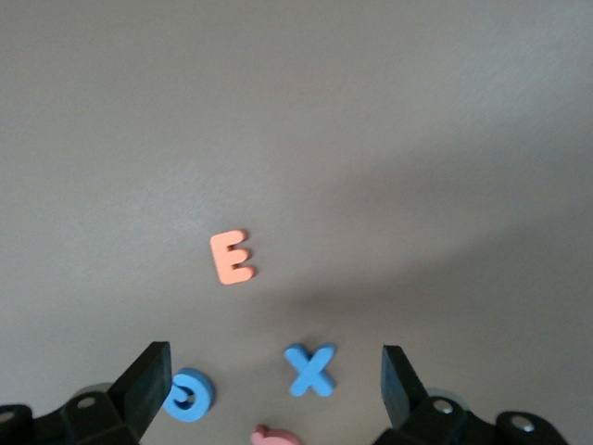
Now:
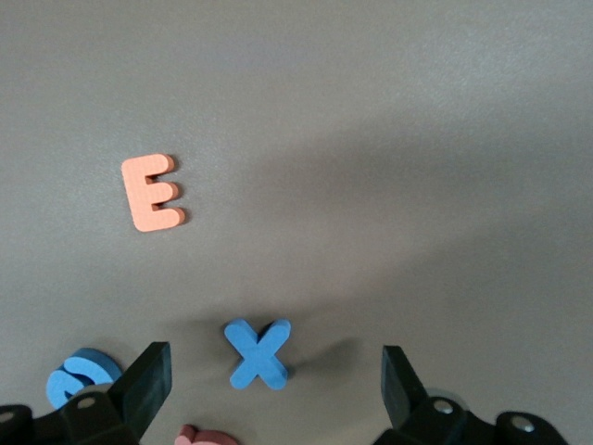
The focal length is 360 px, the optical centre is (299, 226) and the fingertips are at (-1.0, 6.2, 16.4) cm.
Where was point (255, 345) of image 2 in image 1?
[307, 363]
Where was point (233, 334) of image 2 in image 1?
[290, 355]
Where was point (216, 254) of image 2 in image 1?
[277, 297]
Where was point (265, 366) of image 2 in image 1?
[315, 379]
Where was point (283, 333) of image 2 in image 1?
[329, 353]
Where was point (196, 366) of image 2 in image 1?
[265, 380]
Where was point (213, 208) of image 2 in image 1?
[274, 263]
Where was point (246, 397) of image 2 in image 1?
[302, 403]
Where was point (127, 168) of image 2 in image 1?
[214, 241]
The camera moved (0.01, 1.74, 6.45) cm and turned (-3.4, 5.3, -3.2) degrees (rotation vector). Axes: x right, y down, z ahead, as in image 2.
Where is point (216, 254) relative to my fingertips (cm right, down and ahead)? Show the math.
In image 1: (277, 297)
Lens distortion: small
With the camera's turn undone = (277, 297) rotated by (3.4, -5.3, 3.2) degrees = (240, 273)
Parallax in x = 240 - 216 = 24 px
Pixels from centre = 240 - 299 = -59 px
Depth = (focal length · move right - pixels from centre · move ahead) / parallax = (360 · 0.01 - (-59) · 6.45) / 24 = (3.6 - (-380.55)) / 24 = 384.15 / 24 = 16.0 cm
Right of the camera = (x - centre x) · depth / focal length = (216 - 299) · 16.0 / 360 = -3.7 cm
Down from the camera = (y - centre y) · depth / focal length = (254 - 226) · 16.0 / 360 = 1.2 cm
Offset = (right, down, depth) - fingertips = (-3.7, 1.2, 16.0) - (-1.0, 6.2, 16.4) = (-2.7, -5.0, -0.4) cm
Between the fingers? no
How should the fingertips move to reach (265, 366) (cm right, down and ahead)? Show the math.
In image 1: (315, 379)
Lens distortion: small
With the camera's turn undone = (315, 379) rotated by (3.4, -5.3, 3.2) degrees = (274, 354)
Parallax in y = 354 - 366 = -12 px
Pixels from centre = 354 - 226 = 128 px
Depth = (focal length · move down - pixels from centre · move ahead) / parallax = (360 · 1.74 - 128 · 6.45) / (-12) = (626.4 - 825.6) / (-12) = -199.2 / (-12) = 16.6 cm
Right of the camera = (x - centre x) · depth / focal length = (265 - 299) · 16.6 / 360 = -1.6 cm
Down from the camera = (y - centre y) · depth / focal length = (366 - 226) · 16.6 / 360 = 6.5 cm
Offset = (right, down, depth) - fingertips = (-1.6, 6.5, 16.6) - (-1.0, 6.2, 16.4) = (-0.6, 0.3, 0.2) cm
Between the fingers? yes
